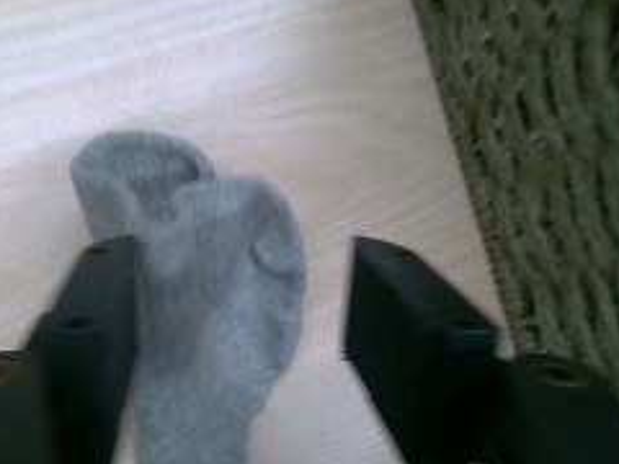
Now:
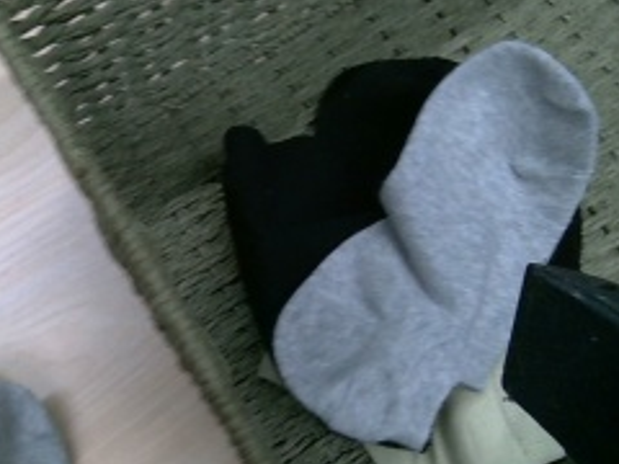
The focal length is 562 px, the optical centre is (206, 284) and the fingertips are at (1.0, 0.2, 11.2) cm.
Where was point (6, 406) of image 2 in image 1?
[242, 219]
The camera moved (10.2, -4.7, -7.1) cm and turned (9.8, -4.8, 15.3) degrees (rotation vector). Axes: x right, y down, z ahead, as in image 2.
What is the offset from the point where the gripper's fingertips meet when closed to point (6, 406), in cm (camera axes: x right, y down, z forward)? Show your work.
Same point in image 1: (242, 219)
Lens distortion: small
With the camera's turn undone = (242, 219) rotated by (-9.8, 4.8, -15.3) degrees = (283, 301)
Disparity in x = 283 - 6 = 277 px
Pixels from centre = 283 - 206 = 77 px
Depth = (focal length * move right - pixels from centre * move ahead) / disparity = (562 * 10.2 - 77 * (-7.1)) / 277 = (5732.4 - (-546.7)) / 277 = 6279.1 / 277 = 22.7 cm
Right of the camera = (x - centre x) * depth / focal length = (6 - 206) * 22.7 / 562 = -8.1 cm
Down from the camera = (y - centre y) * depth / focal length = (406 - 284) * 22.7 / 562 = 4.9 cm
From the fingertips = (right, down, depth) - fingertips = (-8.1, 4.9, 22.7) - (1.0, 0.2, 11.2) = (-9.1, 4.7, 11.5) cm
If I closed now, would that point be between the fingertips? no
